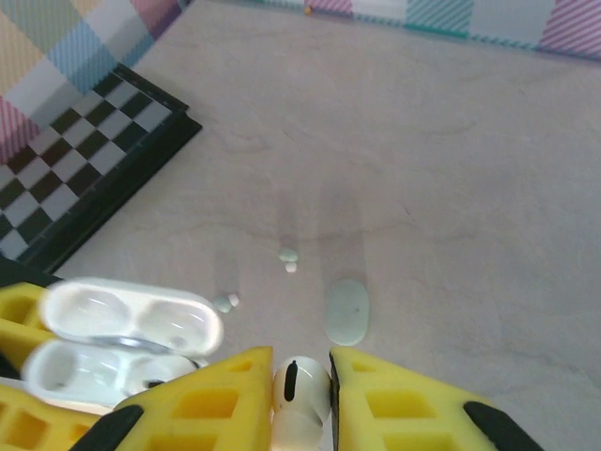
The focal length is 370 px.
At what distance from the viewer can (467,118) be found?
0.43m

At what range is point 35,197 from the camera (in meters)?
0.47

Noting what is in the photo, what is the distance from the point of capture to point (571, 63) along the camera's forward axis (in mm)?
431

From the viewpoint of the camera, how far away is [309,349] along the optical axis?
35.1cm

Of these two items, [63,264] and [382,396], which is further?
[63,264]

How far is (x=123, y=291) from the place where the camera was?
12.5cm

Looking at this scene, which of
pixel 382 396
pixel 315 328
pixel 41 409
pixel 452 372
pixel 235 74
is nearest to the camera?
pixel 382 396

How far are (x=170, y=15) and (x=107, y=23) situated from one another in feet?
0.45

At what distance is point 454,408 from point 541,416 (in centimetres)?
30.7

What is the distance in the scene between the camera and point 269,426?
8.0 cm

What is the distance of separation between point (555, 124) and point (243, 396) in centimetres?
46.5

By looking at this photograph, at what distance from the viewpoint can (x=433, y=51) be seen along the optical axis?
0.49 metres

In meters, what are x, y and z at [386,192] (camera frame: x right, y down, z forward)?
(0.100, -0.038, 0.408)

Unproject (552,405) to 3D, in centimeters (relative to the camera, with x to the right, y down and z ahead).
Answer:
(20.4, 14.2, 29.0)

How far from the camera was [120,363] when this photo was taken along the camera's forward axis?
0.409 ft

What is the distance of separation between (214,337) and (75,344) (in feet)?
0.16

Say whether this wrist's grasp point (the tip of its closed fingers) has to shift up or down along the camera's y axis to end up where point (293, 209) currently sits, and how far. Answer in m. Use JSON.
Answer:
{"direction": "up", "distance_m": 0.056}

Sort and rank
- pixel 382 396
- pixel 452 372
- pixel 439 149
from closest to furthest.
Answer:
pixel 382 396
pixel 452 372
pixel 439 149

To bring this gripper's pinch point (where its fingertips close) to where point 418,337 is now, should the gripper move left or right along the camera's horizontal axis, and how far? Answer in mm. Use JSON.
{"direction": "right", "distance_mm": 110}

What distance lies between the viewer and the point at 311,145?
0.46 m

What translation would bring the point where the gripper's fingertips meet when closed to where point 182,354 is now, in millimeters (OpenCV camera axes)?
(-41, 9, 35)

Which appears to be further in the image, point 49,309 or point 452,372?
point 452,372

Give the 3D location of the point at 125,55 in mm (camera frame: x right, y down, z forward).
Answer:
(-311, -311, 666)

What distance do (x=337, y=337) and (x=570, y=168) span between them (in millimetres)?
293

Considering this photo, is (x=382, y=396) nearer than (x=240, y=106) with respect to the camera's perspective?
Yes

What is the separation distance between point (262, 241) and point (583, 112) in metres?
0.38

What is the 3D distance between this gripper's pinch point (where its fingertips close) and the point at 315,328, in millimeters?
274
